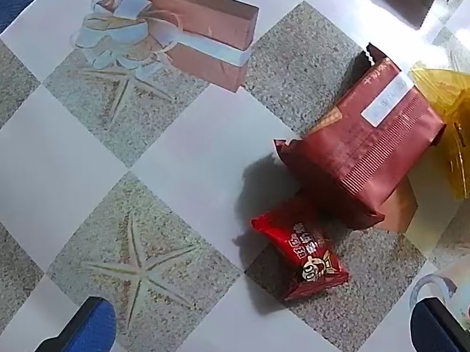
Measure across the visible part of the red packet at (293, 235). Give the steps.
Actual span ≈ 3.9 cm
Opposite edges: (280, 205), (318, 291)
Span in pixels = √((318 − 280)² + (291 − 205)²) = 94 px
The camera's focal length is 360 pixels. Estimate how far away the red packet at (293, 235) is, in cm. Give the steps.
Depth = focal length × actual span / span in pixels = 360 × 3.9 / 94 = 14.9 cm
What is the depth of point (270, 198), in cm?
15.2
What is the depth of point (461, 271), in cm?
16.2
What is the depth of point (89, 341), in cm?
9.0
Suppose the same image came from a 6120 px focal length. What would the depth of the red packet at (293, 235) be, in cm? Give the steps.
Depth = focal length × actual span / span in pixels = 6120 × 3.9 / 94 = 253.9 cm
